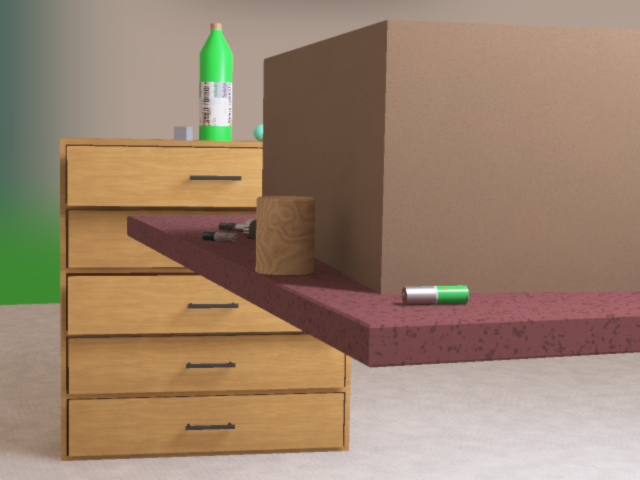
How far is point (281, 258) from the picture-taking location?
1.028m

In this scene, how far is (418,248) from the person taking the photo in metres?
0.936

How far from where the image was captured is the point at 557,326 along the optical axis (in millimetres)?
836

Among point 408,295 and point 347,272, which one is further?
point 347,272

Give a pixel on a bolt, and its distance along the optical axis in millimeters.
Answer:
(246,228), 1350 millimeters

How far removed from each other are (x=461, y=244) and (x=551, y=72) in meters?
0.160

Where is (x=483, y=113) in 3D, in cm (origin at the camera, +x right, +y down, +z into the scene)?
(13.3, -10.3, 93.6)

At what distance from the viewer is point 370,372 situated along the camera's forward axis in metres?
4.120

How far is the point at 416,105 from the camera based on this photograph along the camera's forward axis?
0.924m

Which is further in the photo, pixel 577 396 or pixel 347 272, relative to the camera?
pixel 577 396

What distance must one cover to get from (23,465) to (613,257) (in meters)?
2.272

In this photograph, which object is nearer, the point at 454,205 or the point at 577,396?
the point at 454,205

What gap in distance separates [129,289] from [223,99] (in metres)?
0.568

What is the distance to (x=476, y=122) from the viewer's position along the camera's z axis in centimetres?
93.6

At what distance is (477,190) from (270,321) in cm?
207.3

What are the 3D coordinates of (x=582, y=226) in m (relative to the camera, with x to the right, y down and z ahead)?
(0.220, -0.011, 0.965)

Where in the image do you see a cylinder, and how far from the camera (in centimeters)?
(285,235), 102.5 centimeters

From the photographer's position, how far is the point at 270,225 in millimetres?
1028

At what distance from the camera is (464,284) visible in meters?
0.948
